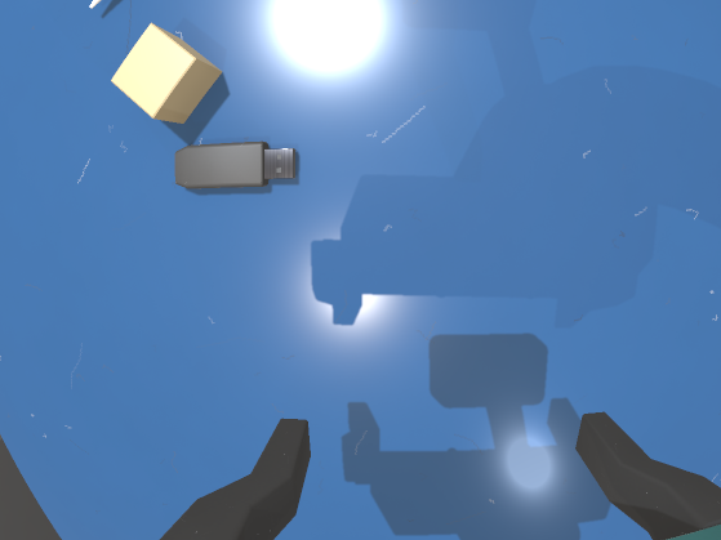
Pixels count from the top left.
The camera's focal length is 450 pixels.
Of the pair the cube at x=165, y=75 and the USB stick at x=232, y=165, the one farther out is the USB stick.
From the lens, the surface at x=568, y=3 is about 156 mm away.
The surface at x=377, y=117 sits 175 mm from the camera.
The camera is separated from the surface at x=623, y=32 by 156 mm.
